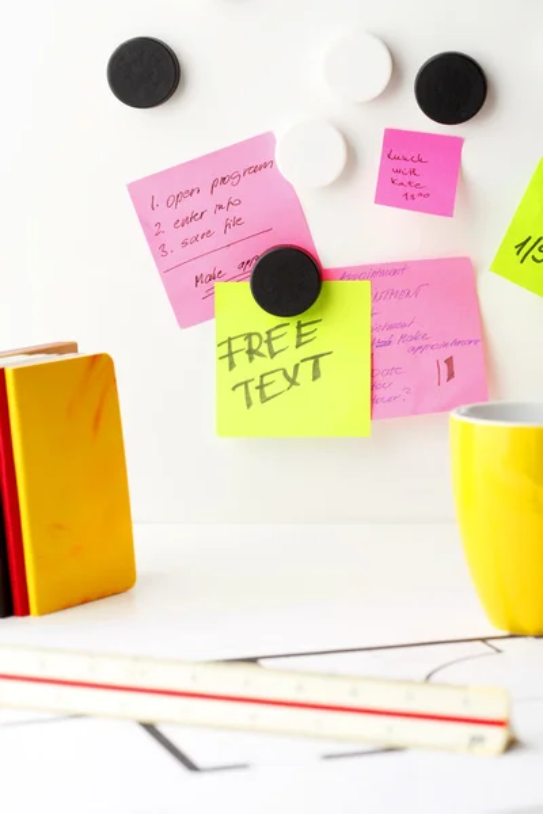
Grasp planning: width of the green sticky note @ (293,364)?
a. 3 in b. 2 in
a
Let's figure out how wide the pink sticky note with numbered list @ (216,221) is.
a. 3 in b. 2 in
a
Estimate depth: the black round magnet @ (143,72).
a. 67 in b. 142 in c. 15 in d. 31 in
d
dist the white round magnet @ (359,67) to the green sticky note @ (293,364)?
a. 3 in b. 1 in c. 2 in d. 6 in
d
